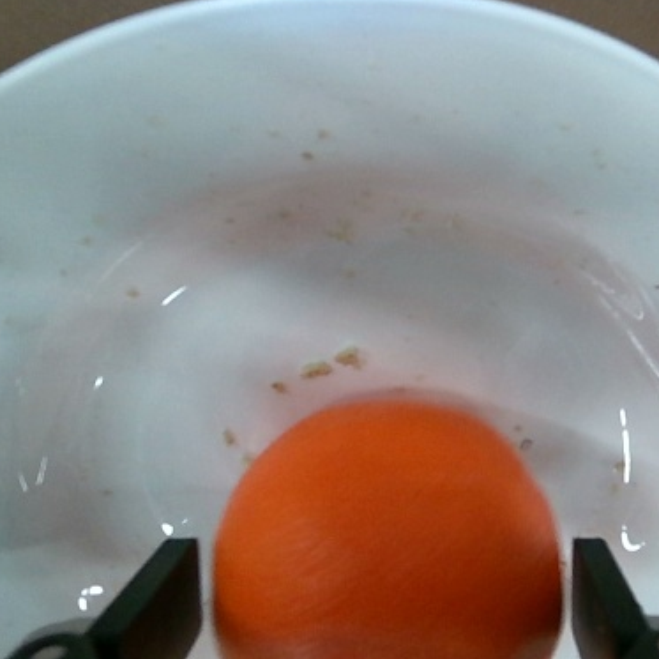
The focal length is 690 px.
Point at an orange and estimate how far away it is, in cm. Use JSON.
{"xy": [386, 578], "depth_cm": 11.6}
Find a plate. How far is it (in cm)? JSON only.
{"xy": [234, 212], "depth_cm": 13.3}
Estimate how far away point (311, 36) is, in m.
0.10
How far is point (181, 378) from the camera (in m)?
0.15
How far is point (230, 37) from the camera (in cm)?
10.2
